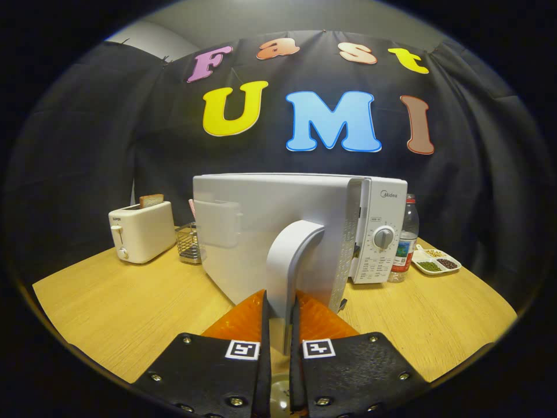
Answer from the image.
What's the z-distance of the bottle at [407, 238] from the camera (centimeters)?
31.1 cm

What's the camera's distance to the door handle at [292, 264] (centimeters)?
10.3 cm

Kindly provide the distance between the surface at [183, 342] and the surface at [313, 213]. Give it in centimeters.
11.4 cm

